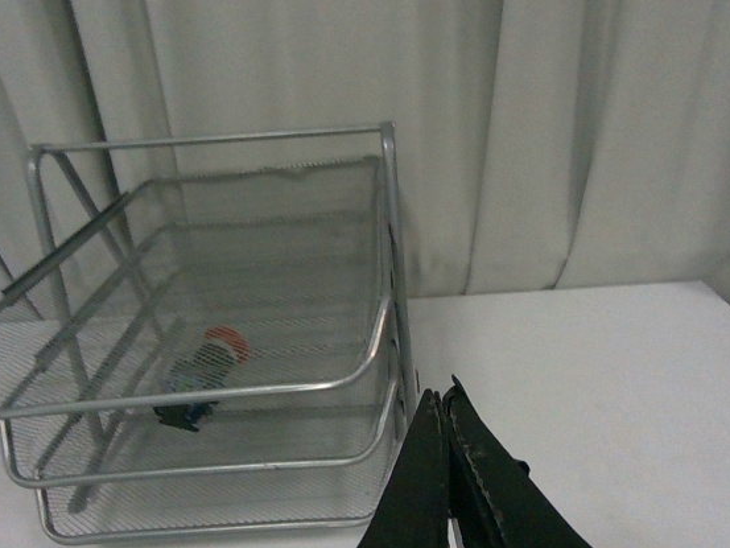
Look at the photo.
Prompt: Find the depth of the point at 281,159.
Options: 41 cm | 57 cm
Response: 57 cm

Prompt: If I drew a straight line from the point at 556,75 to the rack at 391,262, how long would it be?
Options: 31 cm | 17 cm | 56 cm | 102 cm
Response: 31 cm

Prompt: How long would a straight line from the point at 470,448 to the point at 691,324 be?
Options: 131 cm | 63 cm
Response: 63 cm

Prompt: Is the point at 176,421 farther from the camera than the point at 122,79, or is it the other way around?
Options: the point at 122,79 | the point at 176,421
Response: the point at 122,79

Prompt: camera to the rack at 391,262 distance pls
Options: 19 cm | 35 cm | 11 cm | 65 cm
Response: 35 cm

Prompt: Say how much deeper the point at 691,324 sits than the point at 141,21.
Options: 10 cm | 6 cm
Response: 10 cm

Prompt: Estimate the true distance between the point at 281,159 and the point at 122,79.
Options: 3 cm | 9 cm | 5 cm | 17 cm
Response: 17 cm

